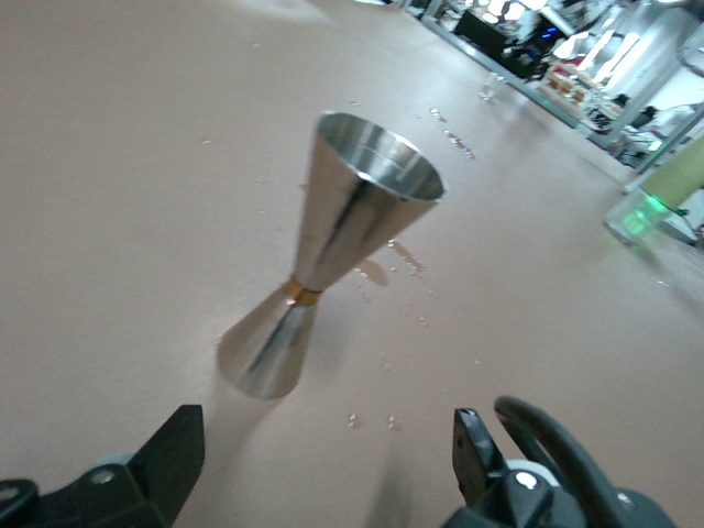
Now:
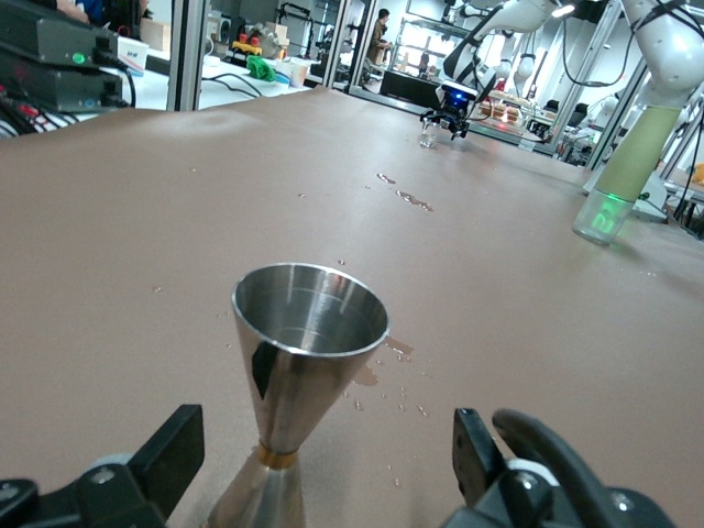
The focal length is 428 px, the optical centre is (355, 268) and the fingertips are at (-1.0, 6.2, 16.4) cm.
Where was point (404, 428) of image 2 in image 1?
[402, 328]
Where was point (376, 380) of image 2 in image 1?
[387, 283]
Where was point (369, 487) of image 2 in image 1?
[361, 361]
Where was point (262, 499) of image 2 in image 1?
[278, 327]
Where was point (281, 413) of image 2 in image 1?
[324, 243]
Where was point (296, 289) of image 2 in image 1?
[364, 147]
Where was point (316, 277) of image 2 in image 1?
[384, 143]
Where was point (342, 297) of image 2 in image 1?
[403, 166]
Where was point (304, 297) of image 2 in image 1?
[369, 156]
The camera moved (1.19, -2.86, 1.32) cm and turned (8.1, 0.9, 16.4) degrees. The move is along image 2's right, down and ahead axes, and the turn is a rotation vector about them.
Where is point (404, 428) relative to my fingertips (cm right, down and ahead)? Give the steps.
In image 1: (402, 328)
Lens distortion: small
Corrected for the turn = (402, 328) rotated by (-8.1, -0.9, -16.4) degrees = (421, 375)
Shift in y = 375 − 428 = -53 px
Pixels from centre = 375 − 268 = 107 px
Depth = (focal length × move down − pixels from centre × move ahead) / shift = (428 × (-2.86) − 107 × 1.32) / (-53) = (-1224.08 − 141.24) / (-53) = -1365.32 / (-53) = 25.8 cm
Right of the camera = (x − centre x) × depth / focal length = (404 − 355) × 25.8 / 428 = 3.0 cm
Down from the camera = (y − centre y) × depth / focal length = (428 − 268) × 25.8 / 428 = 9.6 cm
From the fingertips = (right, down, depth) − fingertips = (3.0, 9.6, 25.8) − (-1.0, 6.2, 16.4) = (4.0, 3.4, 9.4) cm
Between the fingers? no
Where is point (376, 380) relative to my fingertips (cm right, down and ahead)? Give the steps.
In image 1: (387, 283)
Lens distortion: small
Corrected for the turn = (387, 283) rotated by (-8.1, -0.9, -16.4) degrees = (392, 335)
Shift in y = 335 − 380 = -45 px
Pixels from centre = 335 − 268 = 67 px
Depth = (focal length × move down − pixels from centre × move ahead) / shift = (428 × (-2.86) − 67 × 1.32) / (-45) = (-1224.08 − 88.44) / (-45) = -1312.52 / (-45) = 29.2 cm
Right of the camera = (x − centre x) × depth / focal length = (376 − 355) × 29.2 / 428 = 1.4 cm
Down from the camera = (y − centre y) × depth / focal length = (380 − 268) × 29.2 / 428 = 7.6 cm
From the fingertips = (right, down, depth) − fingertips = (1.4, 7.6, 29.2) − (-1.0, 6.2, 16.4) = (2.4, 1.4, 12.8) cm
Between the fingers? no
